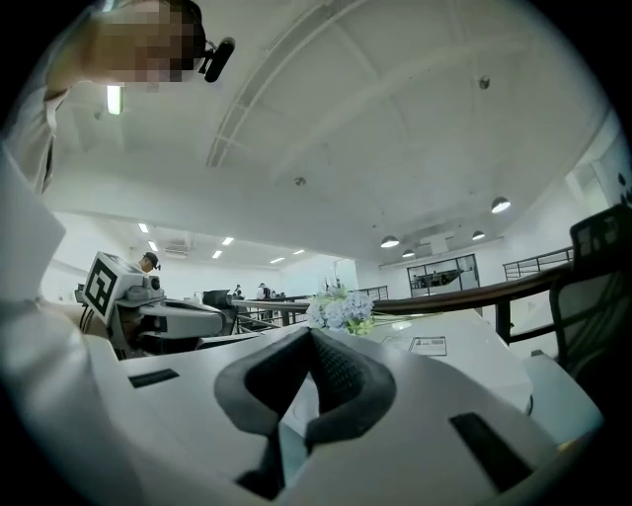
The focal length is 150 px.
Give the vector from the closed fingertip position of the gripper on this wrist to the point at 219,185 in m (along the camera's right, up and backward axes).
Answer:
(-1.729, 1.285, -2.225)

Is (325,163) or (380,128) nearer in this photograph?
(380,128)

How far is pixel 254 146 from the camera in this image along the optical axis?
7.183 ft

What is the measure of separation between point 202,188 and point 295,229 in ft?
6.903

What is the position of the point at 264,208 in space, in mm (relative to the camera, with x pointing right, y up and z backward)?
(-1048, 926, -2948)

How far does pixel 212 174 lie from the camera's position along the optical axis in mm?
2236

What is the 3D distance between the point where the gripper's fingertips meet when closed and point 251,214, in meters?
3.021

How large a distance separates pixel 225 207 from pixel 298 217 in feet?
5.537

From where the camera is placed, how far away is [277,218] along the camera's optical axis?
3.167m

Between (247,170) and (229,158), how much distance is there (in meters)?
0.439

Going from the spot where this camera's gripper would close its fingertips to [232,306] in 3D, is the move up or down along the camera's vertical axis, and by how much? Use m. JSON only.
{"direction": "down", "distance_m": 0.429}

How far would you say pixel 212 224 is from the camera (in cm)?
223.5

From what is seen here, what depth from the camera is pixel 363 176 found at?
3219 mm

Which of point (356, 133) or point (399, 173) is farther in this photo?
point (399, 173)

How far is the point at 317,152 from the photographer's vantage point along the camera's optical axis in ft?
8.381

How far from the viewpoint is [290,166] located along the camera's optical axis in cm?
274.0

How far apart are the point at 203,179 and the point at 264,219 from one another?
137.7 cm

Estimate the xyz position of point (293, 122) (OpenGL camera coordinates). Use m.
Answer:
(-0.325, 2.045, -1.888)

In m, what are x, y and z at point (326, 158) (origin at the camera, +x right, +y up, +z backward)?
(0.238, 1.893, -2.713)

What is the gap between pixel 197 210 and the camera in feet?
6.711

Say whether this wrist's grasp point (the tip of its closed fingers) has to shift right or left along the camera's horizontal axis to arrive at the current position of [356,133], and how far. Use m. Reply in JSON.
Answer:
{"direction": "right", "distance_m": 0.761}

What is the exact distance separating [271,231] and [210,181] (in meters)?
1.513

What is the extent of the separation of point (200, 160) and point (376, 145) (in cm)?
330.1

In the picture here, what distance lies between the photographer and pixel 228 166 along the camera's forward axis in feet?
8.017
